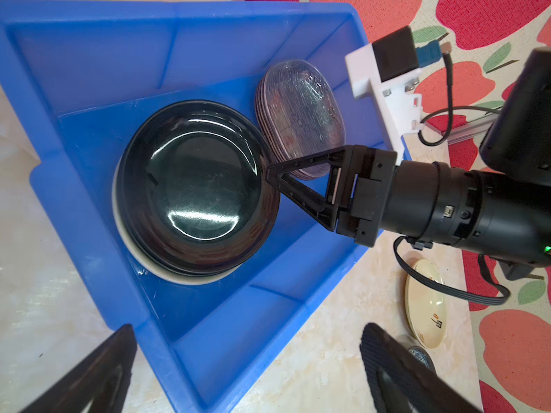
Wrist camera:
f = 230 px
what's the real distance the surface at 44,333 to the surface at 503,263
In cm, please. About 34.5 centimeters, straight-line.
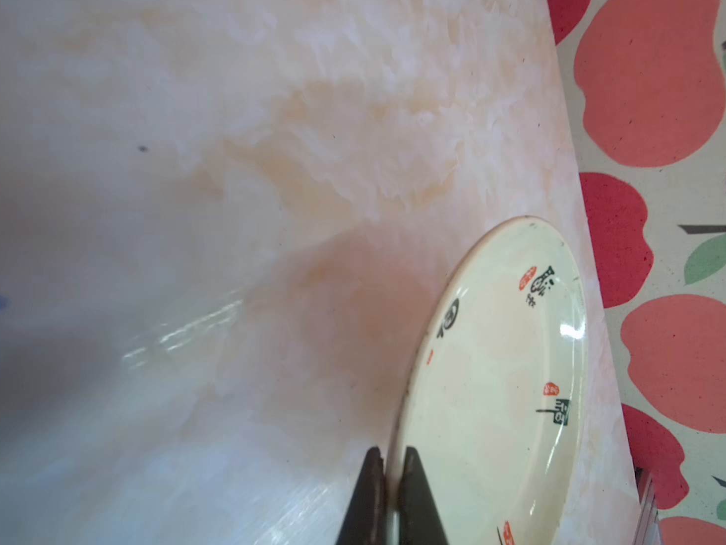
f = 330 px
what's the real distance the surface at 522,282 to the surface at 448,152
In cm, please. About 11.5 centimeters, straight-line.
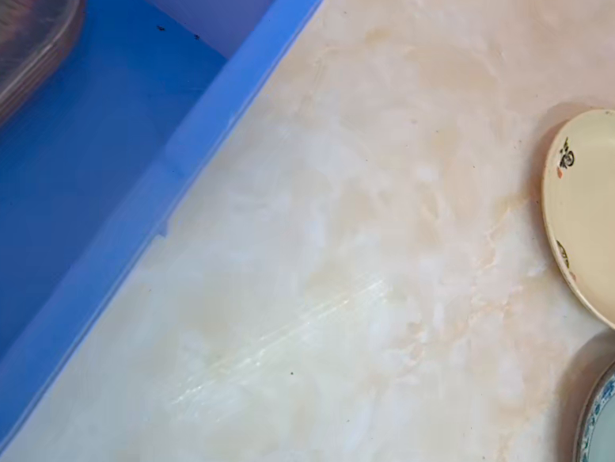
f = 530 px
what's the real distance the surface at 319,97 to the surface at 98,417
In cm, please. About 17.7 centimeters, straight-line.
